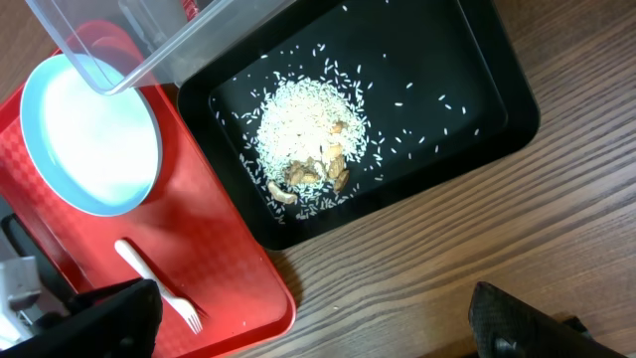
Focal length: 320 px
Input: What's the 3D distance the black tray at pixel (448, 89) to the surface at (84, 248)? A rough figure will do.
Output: 49 cm.
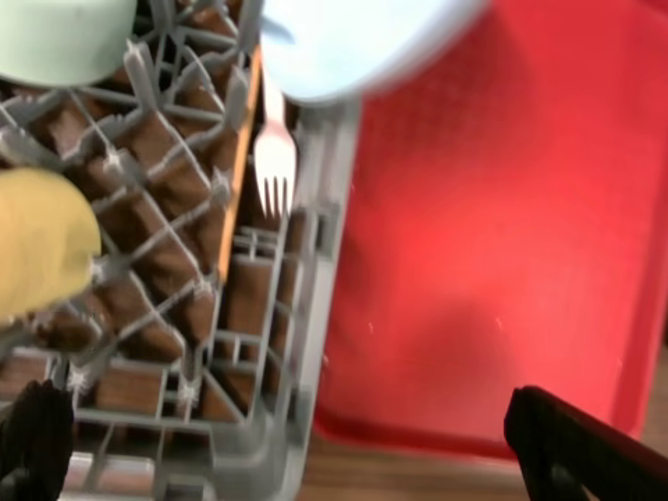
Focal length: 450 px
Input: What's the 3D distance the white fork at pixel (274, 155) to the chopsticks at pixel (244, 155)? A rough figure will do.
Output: 2 cm.
